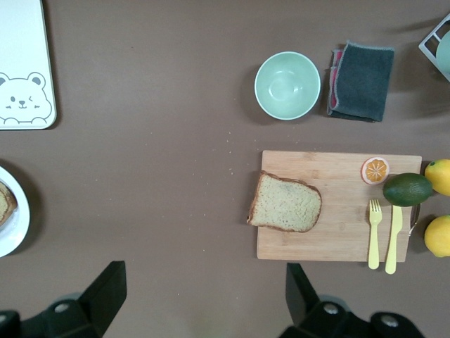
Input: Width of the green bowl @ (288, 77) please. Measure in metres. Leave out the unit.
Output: 0.119
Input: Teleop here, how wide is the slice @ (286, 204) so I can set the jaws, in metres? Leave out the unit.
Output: 0.139
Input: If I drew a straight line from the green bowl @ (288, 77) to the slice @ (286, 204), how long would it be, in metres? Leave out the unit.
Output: 0.251
